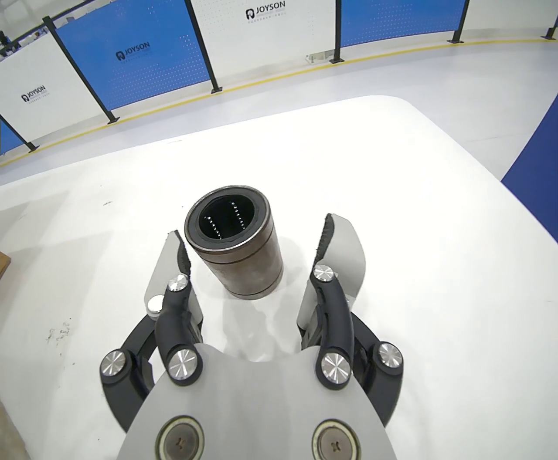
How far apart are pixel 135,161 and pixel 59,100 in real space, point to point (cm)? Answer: Best guess: 332 centimeters.
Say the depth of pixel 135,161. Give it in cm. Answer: The camera is 33 centimeters from pixel 135,161.
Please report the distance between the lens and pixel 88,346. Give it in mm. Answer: It's 166 millimeters away.
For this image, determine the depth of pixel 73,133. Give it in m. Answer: About 2.61 meters.
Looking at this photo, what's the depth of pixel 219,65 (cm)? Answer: 225 centimeters, roughly.
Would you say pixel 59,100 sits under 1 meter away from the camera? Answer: Nope.
